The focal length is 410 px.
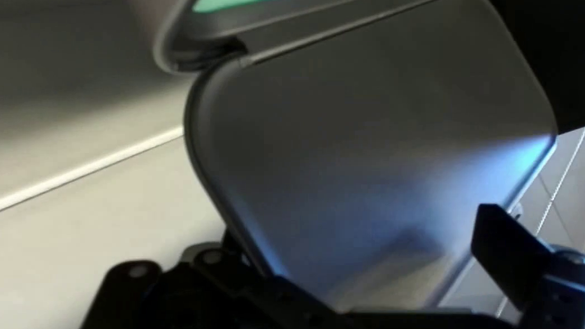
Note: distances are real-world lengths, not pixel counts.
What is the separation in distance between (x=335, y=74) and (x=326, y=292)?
0.263 ft

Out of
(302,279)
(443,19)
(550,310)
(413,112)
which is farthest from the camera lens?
(443,19)

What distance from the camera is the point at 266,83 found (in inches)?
5.46

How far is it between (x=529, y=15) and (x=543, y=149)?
83 millimetres

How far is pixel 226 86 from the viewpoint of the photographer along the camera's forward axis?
0.130m

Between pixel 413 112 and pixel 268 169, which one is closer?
pixel 268 169

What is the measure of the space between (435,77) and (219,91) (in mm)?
111

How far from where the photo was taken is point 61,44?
0.750 ft

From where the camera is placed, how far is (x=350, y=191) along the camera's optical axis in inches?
5.75

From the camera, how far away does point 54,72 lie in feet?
0.727

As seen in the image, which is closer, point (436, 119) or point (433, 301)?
point (433, 301)

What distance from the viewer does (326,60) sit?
0.516 feet

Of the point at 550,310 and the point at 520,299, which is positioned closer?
the point at 550,310

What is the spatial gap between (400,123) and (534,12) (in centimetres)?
14.6

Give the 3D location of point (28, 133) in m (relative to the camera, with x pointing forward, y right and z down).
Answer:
(0.205, -0.133, -0.016)

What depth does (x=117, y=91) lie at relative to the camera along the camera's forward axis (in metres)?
0.242

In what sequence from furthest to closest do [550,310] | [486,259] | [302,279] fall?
[486,259] → [302,279] → [550,310]

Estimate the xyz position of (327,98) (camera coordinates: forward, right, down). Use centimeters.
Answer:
(15.2, 1.3, -2.4)

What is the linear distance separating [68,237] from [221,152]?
12.9 cm

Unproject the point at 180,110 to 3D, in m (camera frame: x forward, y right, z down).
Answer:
(0.266, -0.073, -0.035)

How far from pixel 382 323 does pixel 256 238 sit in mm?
45

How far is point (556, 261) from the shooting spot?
116mm

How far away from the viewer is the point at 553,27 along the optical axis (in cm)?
24.5
